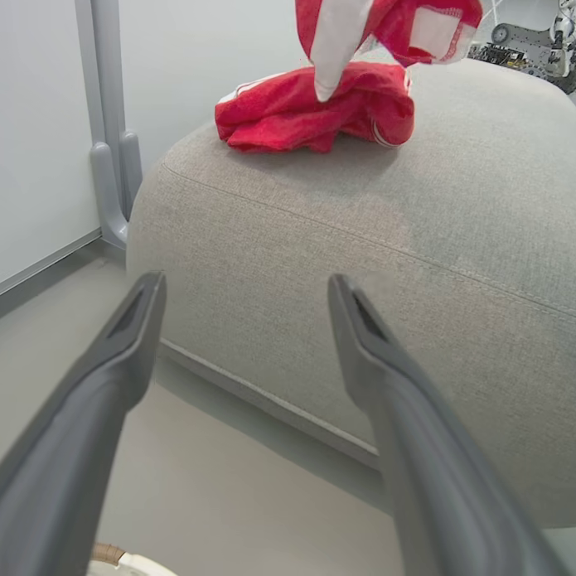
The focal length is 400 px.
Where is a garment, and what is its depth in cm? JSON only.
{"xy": [273, 118], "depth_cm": 38.9}
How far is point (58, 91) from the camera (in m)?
0.575
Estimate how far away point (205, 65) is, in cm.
84.1
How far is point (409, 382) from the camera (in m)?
0.072
